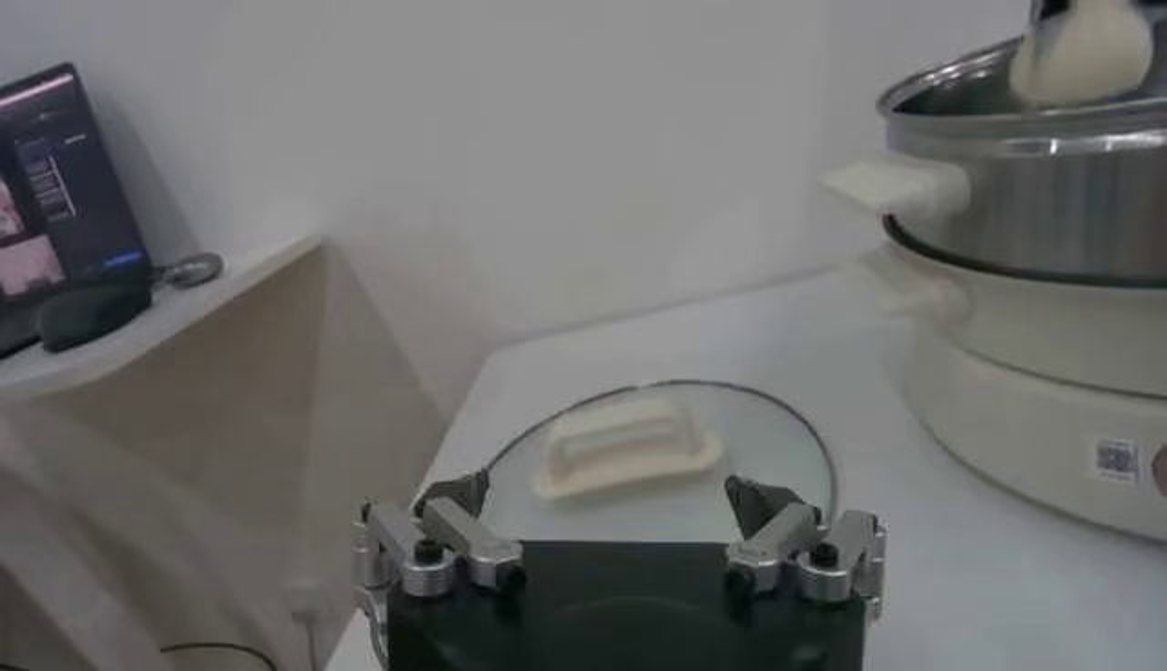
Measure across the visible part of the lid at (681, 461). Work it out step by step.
True size ≈ 27.7 cm
Opposite edges: (497, 459), (831, 463)
Apparent size = √((831 − 497)² + (463 − 459)²) = 334 px
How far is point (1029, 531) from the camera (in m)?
0.322
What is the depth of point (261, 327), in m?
0.815
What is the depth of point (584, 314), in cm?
74.4
